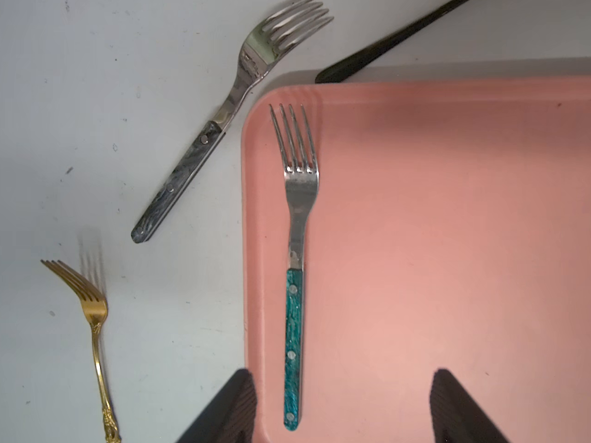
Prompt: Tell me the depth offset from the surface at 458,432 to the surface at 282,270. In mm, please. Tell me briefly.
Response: Looks like 157 millimetres.

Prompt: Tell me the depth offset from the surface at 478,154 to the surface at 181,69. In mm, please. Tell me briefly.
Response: Looks like 69 millimetres.

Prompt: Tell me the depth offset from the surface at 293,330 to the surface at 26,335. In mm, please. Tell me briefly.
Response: Looks like 120 millimetres.

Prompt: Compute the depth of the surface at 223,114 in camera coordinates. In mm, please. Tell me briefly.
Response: 226 millimetres or so.

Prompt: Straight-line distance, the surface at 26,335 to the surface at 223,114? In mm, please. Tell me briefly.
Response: Best guess: 291 millimetres.

